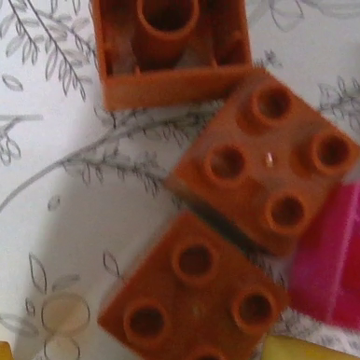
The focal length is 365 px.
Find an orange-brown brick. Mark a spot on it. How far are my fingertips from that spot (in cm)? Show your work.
Where the fingertips would meet: at (136, 357), depth ≈ 9.4 cm
Orange-brown brick: at (192, 303), depth ≈ 7.7 cm
Forward = object depth − fingertip depth = 7.7 − 9.4 = -1.7 cm
Right of the fingertips ≈ 1.1 cm
Down from the fingertips ≈ -1.8 cm
Straight-line distance = √(forward² + right² + down²) = √((-1.7)² + 1.1² + (-1.8)²) = 2.7 cm
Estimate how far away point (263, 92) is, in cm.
7.7
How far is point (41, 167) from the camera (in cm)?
9.7
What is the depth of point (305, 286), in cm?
8.7
